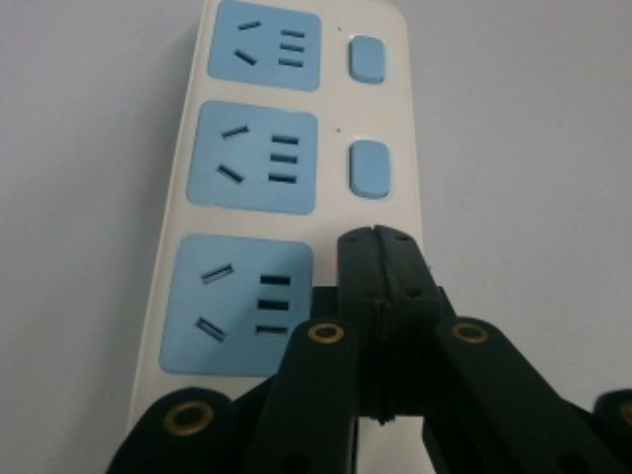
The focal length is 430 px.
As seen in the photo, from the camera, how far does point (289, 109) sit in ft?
0.427

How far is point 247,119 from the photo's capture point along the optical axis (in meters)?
0.126

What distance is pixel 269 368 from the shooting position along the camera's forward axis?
0.336ft

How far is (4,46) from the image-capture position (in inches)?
6.20

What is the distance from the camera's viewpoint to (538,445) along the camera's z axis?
4.9cm

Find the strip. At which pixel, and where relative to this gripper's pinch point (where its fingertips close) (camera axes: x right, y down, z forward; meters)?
[253, 178], offset (-0.032, -0.024, 0.007)

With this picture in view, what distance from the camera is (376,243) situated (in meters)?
0.093

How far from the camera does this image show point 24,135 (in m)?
0.146

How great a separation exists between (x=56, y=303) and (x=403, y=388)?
105 mm

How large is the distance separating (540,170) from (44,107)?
18.9 centimetres

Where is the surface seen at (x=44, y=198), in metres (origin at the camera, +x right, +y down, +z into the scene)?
(-0.086, -0.012, 0.139)

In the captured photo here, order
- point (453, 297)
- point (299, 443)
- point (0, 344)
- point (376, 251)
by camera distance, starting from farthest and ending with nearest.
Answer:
point (453, 297) > point (0, 344) > point (376, 251) > point (299, 443)

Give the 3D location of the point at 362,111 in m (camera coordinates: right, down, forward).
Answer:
(0.015, -0.039, 0.134)

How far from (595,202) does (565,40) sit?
3.58 inches

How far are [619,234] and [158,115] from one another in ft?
0.609

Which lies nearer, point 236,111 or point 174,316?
point 174,316

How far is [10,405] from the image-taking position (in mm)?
117

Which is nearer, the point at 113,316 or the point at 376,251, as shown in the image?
the point at 376,251
